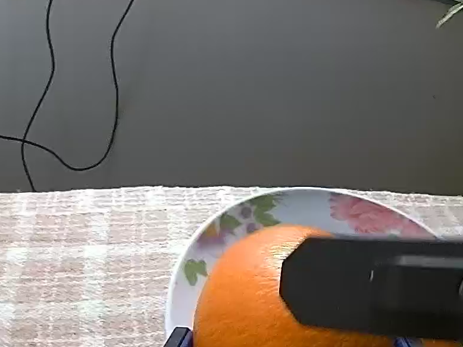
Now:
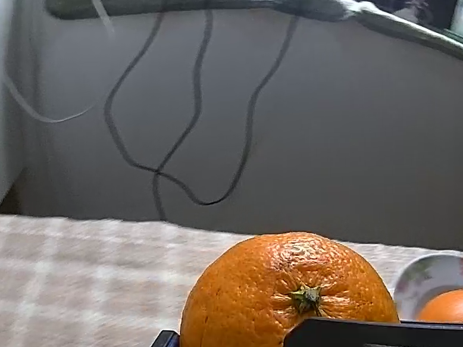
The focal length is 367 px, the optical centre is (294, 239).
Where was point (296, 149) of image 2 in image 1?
[172, 96]
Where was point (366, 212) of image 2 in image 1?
[268, 162]
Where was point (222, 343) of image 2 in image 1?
moved
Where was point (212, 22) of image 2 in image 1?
out of view
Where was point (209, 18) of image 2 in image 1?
out of view
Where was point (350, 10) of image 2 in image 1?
out of view
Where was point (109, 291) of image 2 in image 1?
out of view
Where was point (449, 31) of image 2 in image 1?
out of view
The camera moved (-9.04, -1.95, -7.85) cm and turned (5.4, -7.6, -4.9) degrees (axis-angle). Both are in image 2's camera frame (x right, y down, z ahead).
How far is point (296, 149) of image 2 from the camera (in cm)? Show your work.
In image 1: (172, 96)
Lens distortion: too large to triangulate
Depth ≈ 55.8 cm
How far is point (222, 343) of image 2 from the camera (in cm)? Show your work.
In image 1: it moved, so can't triangulate
Depth ≈ 9.4 cm
